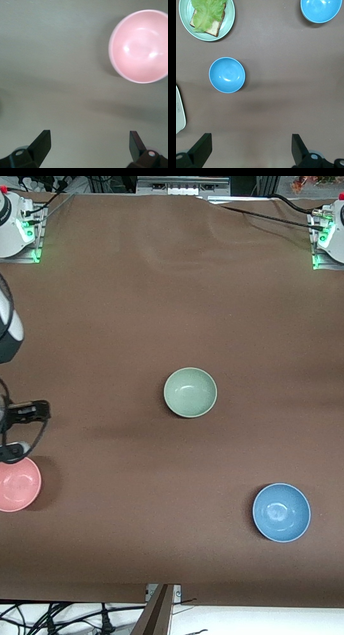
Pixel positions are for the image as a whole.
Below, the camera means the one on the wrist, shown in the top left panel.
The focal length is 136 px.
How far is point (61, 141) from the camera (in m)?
0.400
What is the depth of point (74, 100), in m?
0.360
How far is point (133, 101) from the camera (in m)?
0.347
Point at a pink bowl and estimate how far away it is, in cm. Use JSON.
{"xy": [145, 45], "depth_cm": 29.8}
